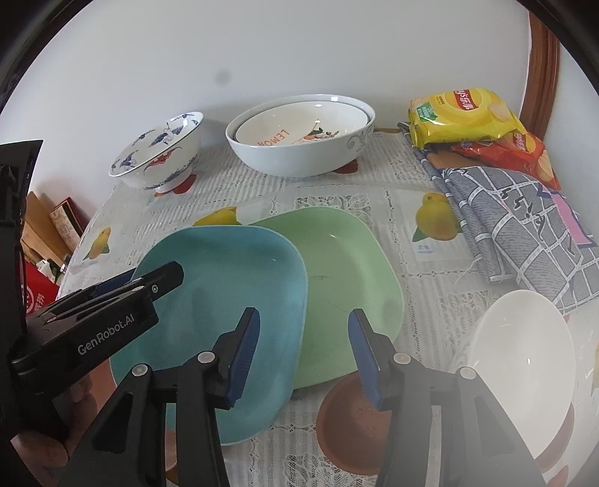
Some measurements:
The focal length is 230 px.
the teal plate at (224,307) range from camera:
15.8cm.
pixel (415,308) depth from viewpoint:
17.0cm.
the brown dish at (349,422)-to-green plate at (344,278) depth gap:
7.6cm.
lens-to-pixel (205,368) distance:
6.8cm.
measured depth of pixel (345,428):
11.5cm.
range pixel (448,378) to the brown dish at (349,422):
8.6cm.
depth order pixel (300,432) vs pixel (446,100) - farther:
Pixel (446,100).
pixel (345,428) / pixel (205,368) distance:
10.4cm.
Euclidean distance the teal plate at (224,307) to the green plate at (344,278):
10.1cm.
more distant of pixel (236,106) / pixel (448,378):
Pixel (236,106).
